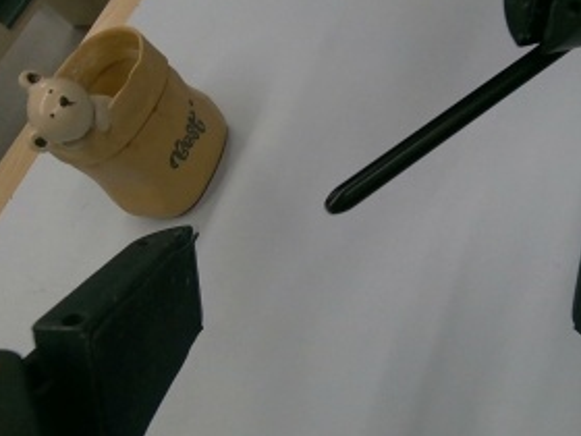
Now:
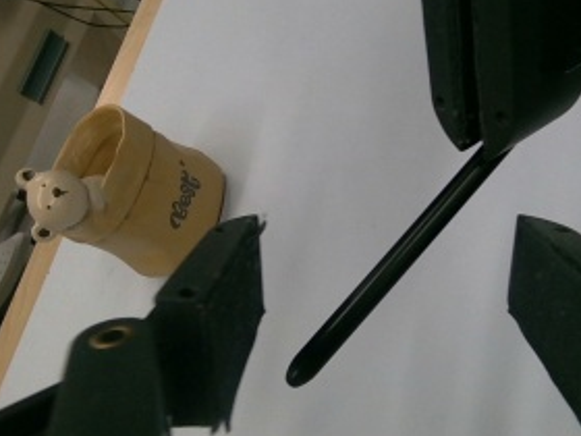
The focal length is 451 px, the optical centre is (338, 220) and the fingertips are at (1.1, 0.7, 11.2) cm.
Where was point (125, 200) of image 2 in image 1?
[130, 127]
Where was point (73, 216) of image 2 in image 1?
[75, 131]
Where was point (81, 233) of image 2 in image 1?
[78, 152]
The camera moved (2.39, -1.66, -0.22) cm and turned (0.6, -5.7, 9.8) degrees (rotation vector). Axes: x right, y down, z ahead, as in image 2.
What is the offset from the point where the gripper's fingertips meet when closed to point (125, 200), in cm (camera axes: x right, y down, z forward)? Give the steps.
Same point in image 1: (130, 127)
Lens distortion: small
Without the rotation = (130, 127) rotated by (-0.6, 5.7, -9.8) degrees = (171, 167)
Disparity in x = 171 - 125 = 46 px
Pixels from centre = 171 - 338 = -167 px
Depth = (focal length * move right - pixels from centre * move ahead) / disparity = (451 * 2.39 - (-167) * (-0.22)) / 46 = (1077.89 - 36.74) / 46 = 1041.15 / 46 = 22.6 cm
Right of the camera = (x - centre x) * depth / focal length = (125 - 338) * 22.6 / 451 = -10.7 cm
Down from the camera = (y - centre y) * depth / focal length = (200 - 220) * 22.6 / 451 = -1.0 cm
Offset = (right, down, depth) - fingertips = (-10.7, -1.0, 22.6) - (1.1, 0.7, 11.2) = (-11.8, -1.7, 11.4) cm
Between the fingers? no
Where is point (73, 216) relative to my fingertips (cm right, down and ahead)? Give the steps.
Same point in image 1: (75, 131)
Lens distortion: small
Without the rotation = (75, 131) rotated by (-0.6, 5.7, -9.8) degrees = (122, 180)
Disparity in x = 122 - 73 = 49 px
Pixels from centre = 122 - 338 = -216 px
Depth = (focal length * move right - pixels from centre * move ahead) / disparity = (451 * 2.39 - (-216) * (-0.22)) / 49 = (1077.89 - 47.52) / 49 = 1030.37 / 49 = 21.0 cm
Right of the camera: about -12.5 cm
Down from the camera: about -0.2 cm
Offset = (right, down, depth) - fingertips = (-12.5, -0.2, 21.0) - (1.1, 0.7, 11.2) = (-13.6, -0.9, 9.8) cm
Between the fingers? no
